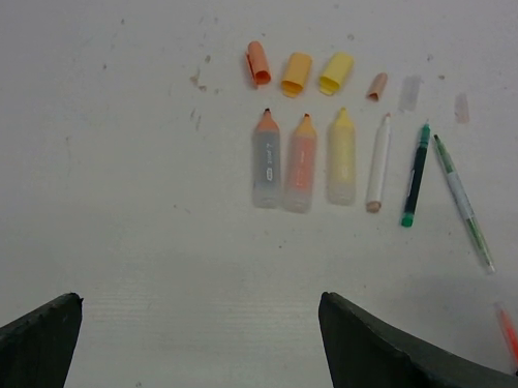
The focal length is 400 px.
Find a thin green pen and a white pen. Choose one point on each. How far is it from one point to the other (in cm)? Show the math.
Thin green pen: at (456, 188), depth ≈ 38.3 cm
White pen: at (383, 139), depth ≈ 39.9 cm
Offset in the image plane ≈ 8.2 cm
Depth offset = 39.9 - 38.3 = 1.6 cm
Total distance = √(offset in the image plane² + depth offset²) = √(8.2² + 1.6²) = 8.4 cm
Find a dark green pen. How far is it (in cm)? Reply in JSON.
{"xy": [420, 157], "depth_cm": 39.3}
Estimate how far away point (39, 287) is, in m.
0.337
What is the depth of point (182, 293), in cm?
34.3
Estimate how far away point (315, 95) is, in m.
0.415
